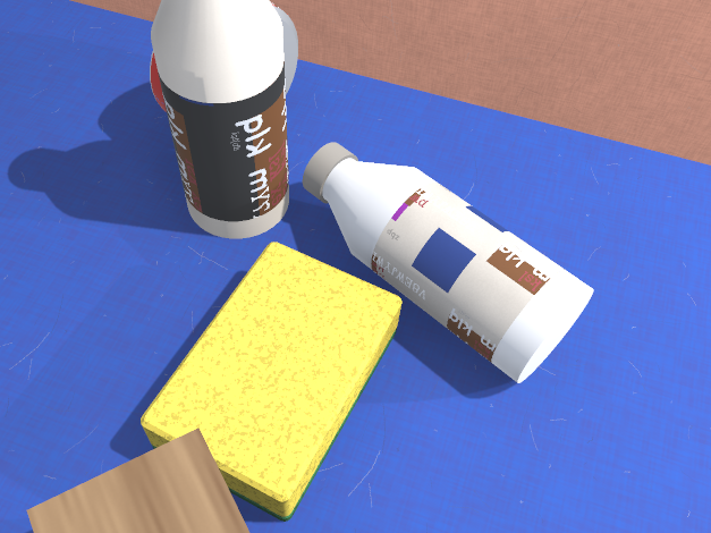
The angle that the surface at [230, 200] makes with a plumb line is 0 degrees.
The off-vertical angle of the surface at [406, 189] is 88 degrees.
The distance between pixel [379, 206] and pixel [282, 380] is 9.6 centimetres.
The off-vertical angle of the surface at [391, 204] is 66 degrees.
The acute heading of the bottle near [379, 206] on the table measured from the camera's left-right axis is 43 degrees.
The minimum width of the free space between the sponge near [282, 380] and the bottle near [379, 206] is 0.7 centimetres.
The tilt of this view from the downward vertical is 36 degrees.
